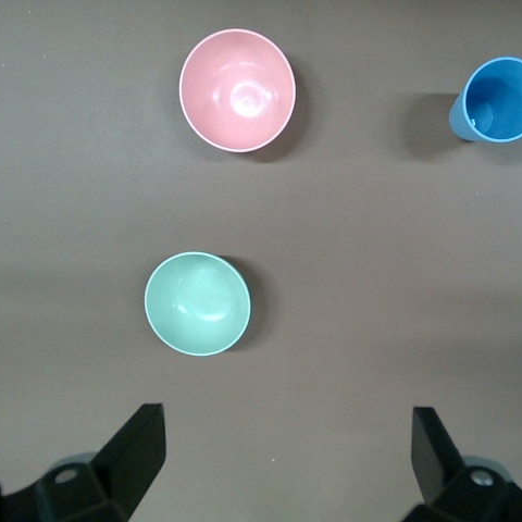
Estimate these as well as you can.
Q: Could you tell me the width of the green bowl, in millimeters?
A: 137 millimeters
Q: Checking: how far is the green bowl from my camera right now, in millimeters?
A: 582 millimeters
